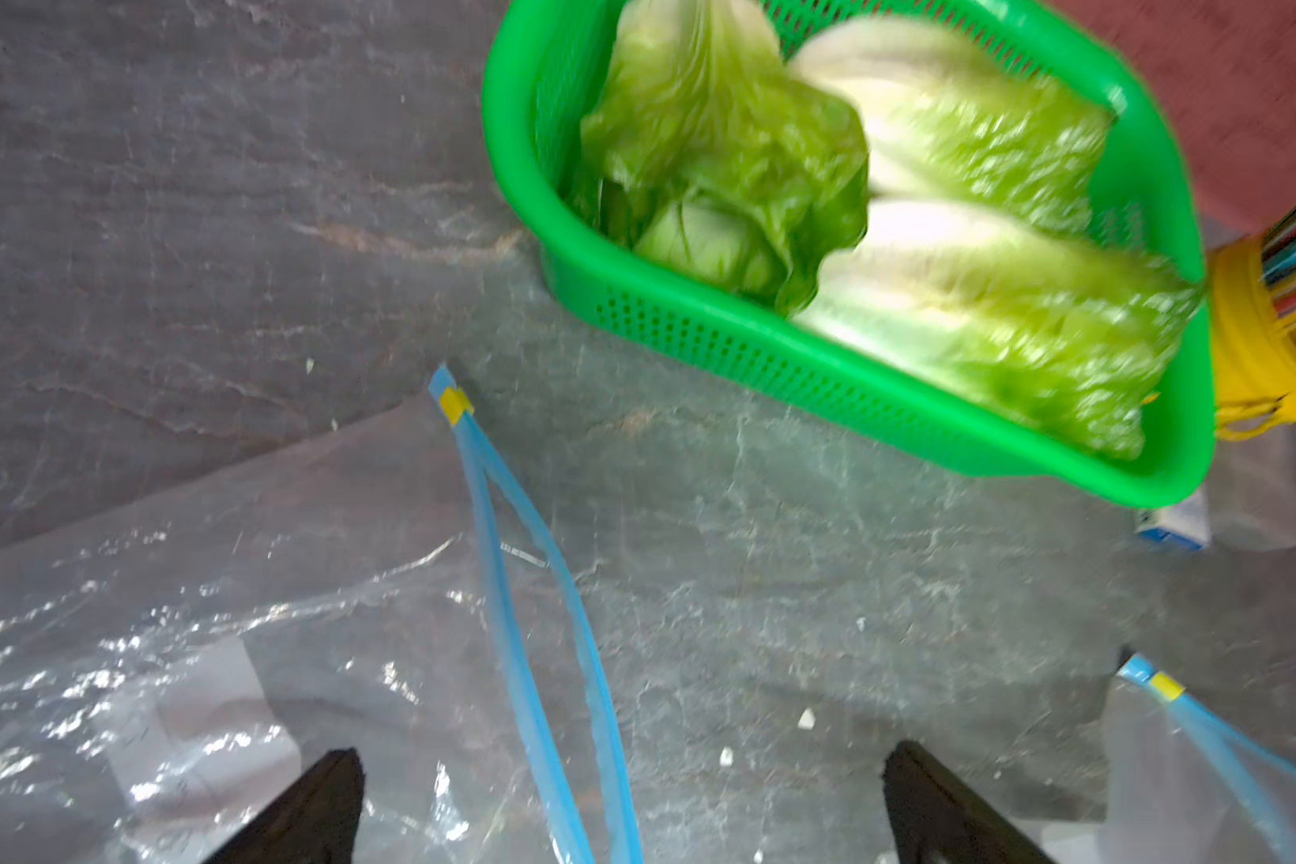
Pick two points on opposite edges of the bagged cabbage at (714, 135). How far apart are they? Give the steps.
Real size ≈ 12.0 cm
Opposite edges: (603, 92), (866, 194)
Size in pixels = √((866 − 603)² + (194 − 92)²) = 282 px
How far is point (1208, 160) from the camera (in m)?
0.487
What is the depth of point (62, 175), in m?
0.230
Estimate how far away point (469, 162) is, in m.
0.289
